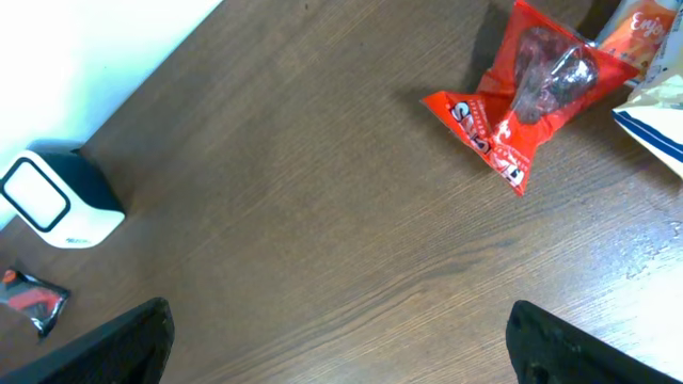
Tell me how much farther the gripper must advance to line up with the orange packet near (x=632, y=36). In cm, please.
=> 22.5cm
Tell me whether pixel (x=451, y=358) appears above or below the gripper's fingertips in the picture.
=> below
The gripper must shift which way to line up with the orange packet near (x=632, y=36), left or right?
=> right
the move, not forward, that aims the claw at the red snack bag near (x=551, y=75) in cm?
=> right by 17.1cm and up by 4.1cm
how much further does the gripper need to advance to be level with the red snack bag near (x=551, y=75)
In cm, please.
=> 22.2cm
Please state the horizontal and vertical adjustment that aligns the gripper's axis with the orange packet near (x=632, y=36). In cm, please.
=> right by 22.9cm and up by 6.9cm
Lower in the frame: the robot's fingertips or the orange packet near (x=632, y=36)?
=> the robot's fingertips
